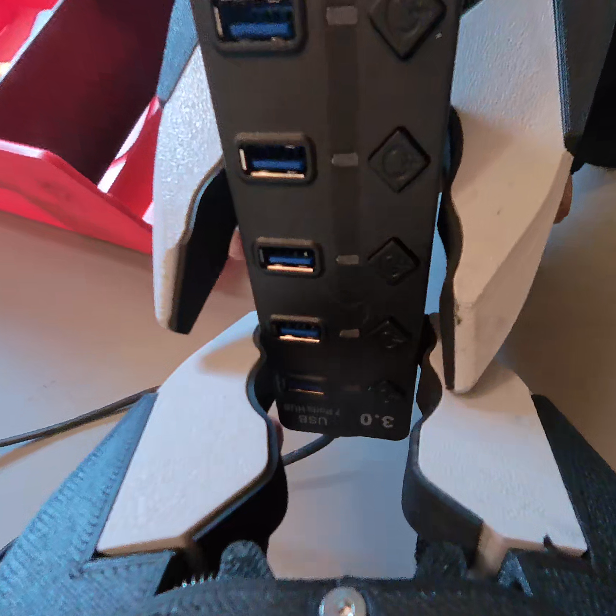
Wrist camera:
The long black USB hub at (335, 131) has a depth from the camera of 7.9 cm.
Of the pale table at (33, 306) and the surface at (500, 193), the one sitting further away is the pale table at (33, 306).
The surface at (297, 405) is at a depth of 12.1 cm.
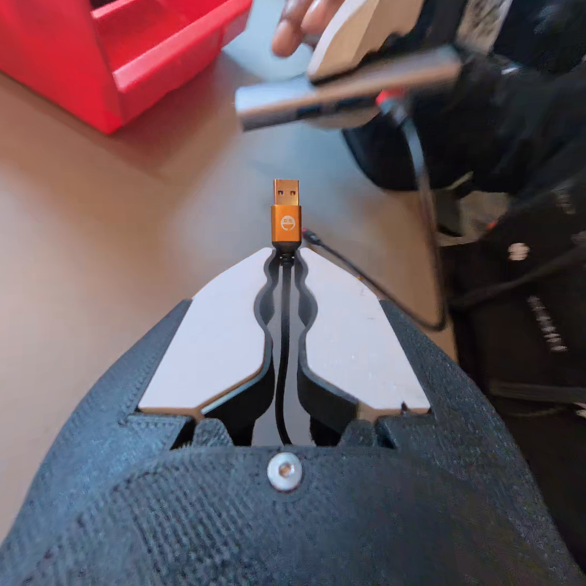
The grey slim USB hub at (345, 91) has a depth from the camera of 13.7 cm.
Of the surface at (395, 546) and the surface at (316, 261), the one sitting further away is the surface at (316, 261).
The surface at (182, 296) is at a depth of 20.0 cm.
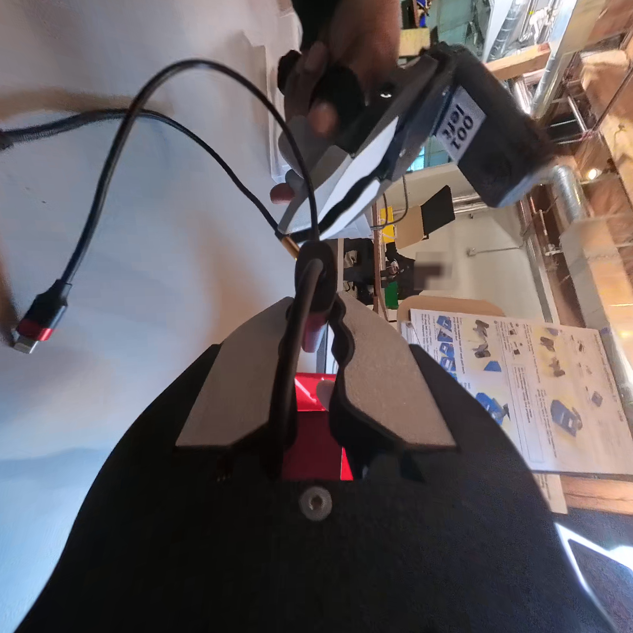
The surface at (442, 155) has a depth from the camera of 494.4 cm.
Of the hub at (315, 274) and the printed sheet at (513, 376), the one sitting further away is the printed sheet.
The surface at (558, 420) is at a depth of 49.7 cm.
